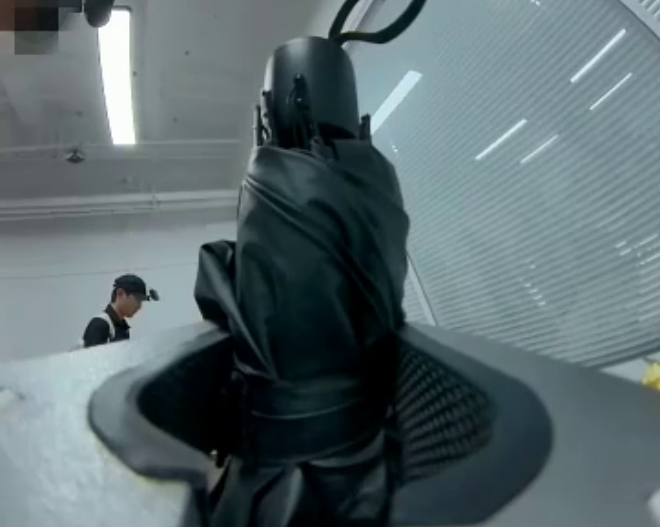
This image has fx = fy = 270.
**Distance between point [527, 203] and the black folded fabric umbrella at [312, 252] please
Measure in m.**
0.90

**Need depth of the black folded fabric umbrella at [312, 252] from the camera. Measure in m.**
0.08

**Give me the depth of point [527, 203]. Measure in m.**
0.73

